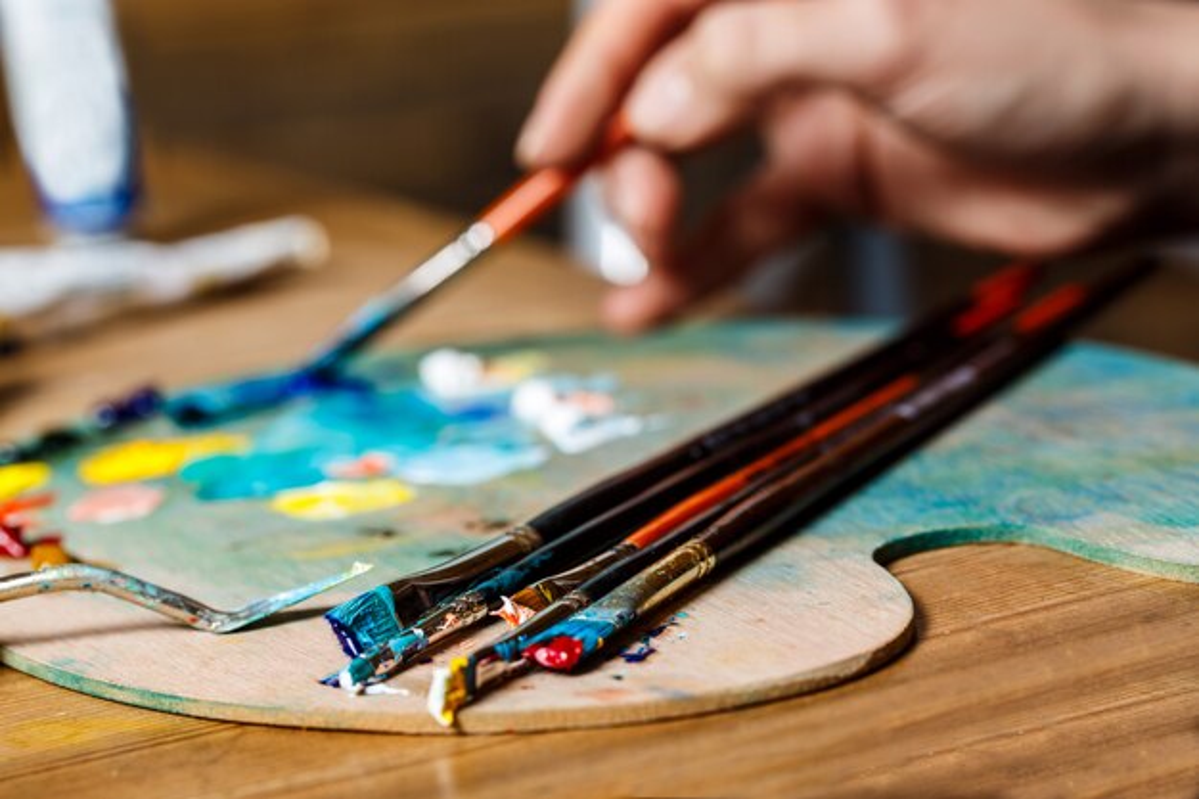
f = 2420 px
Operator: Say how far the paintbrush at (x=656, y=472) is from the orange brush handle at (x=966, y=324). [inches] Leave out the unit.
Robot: 6
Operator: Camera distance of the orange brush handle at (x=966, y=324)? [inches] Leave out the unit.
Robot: 25
